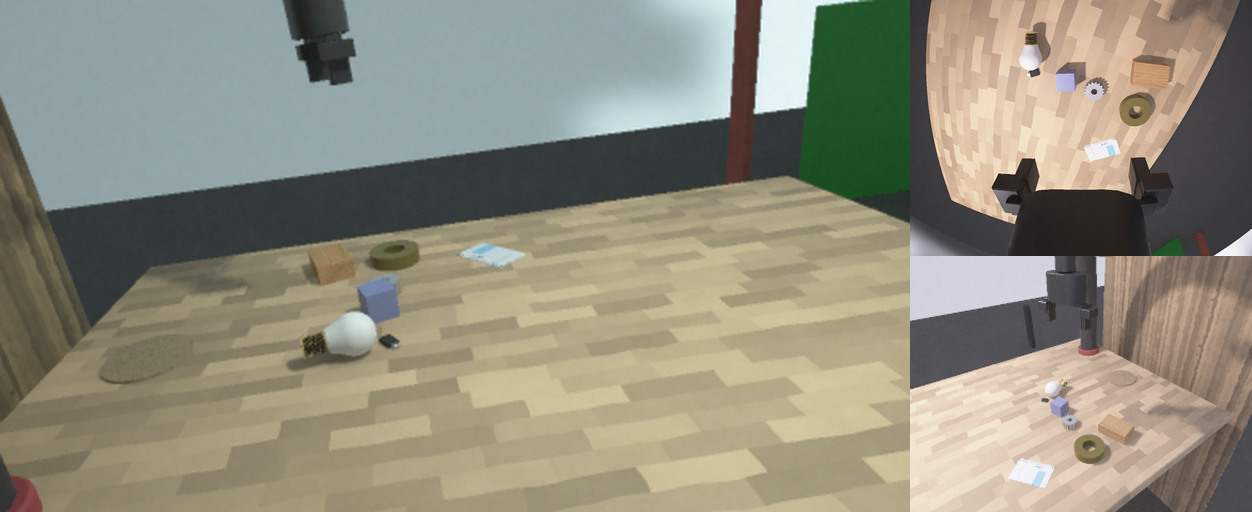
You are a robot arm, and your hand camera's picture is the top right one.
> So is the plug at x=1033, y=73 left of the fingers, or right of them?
For the plug at x=1033, y=73, it's left.
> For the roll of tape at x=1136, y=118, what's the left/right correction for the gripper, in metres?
Maybe 0.109 metres to the right.
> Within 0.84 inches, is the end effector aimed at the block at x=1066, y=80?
No
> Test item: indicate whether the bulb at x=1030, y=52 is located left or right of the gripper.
The answer is left.
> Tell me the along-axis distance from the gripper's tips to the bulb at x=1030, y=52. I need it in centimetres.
About 22.8 centimetres along the axis.
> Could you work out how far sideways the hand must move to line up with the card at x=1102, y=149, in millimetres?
34 millimetres to the right to line up with the card at x=1102, y=149.
